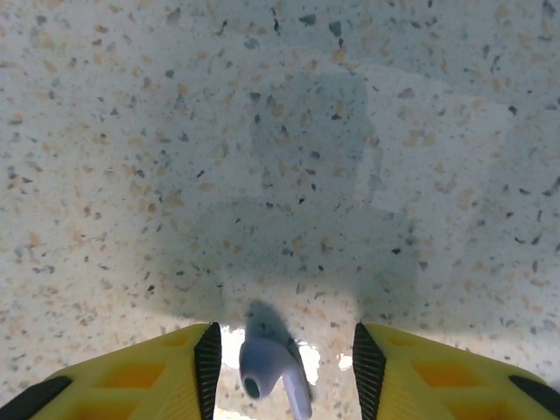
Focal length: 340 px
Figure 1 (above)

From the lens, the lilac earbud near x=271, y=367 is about 0.09 m away.
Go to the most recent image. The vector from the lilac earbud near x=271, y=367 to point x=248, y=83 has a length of 0.07 m.
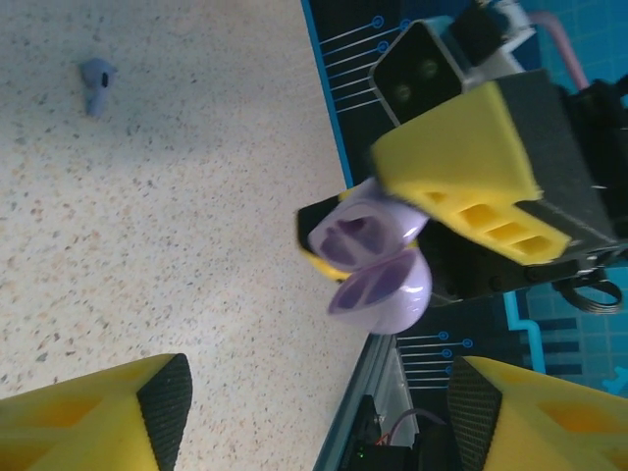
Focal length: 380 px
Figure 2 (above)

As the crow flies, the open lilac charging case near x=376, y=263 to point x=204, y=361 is 0.18 m.
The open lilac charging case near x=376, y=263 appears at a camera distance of 0.12 m.
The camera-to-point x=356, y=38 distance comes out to 0.59 m.
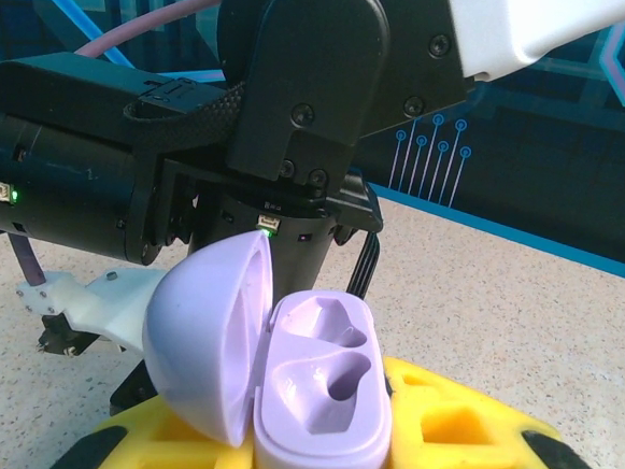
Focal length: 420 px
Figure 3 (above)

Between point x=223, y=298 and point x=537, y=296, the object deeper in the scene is point x=537, y=296.
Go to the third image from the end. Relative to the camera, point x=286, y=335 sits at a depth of 0.10 m.
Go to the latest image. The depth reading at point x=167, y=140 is 0.13 m.
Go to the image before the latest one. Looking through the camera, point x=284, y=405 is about 0.33 m away.
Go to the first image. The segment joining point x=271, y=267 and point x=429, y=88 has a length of 0.06 m.
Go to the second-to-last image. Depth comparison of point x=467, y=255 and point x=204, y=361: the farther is point x=204, y=361.
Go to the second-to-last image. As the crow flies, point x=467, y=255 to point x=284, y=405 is 0.23 m.
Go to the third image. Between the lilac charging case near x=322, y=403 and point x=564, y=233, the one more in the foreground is the lilac charging case near x=322, y=403.
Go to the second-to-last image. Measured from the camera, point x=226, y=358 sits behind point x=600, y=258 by 0.10 m.
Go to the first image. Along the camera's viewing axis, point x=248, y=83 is 0.08 m out.
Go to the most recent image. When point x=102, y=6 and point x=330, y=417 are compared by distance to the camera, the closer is point x=330, y=417.
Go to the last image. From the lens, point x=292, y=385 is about 0.07 m away.
